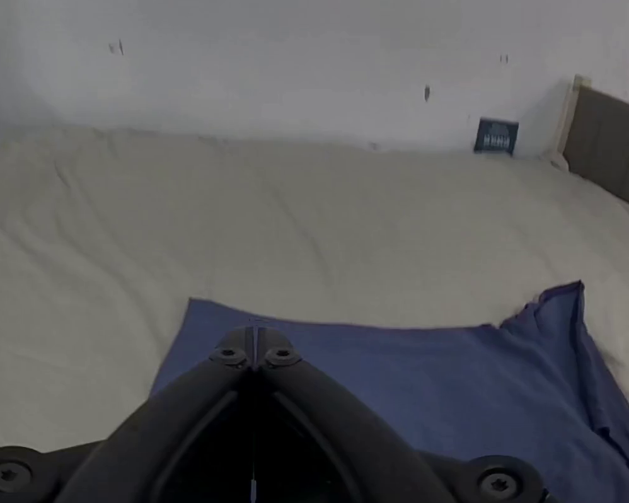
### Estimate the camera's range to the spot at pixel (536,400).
38 cm

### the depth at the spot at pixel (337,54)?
93 cm

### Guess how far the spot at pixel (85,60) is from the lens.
83 cm

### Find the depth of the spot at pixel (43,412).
28 cm

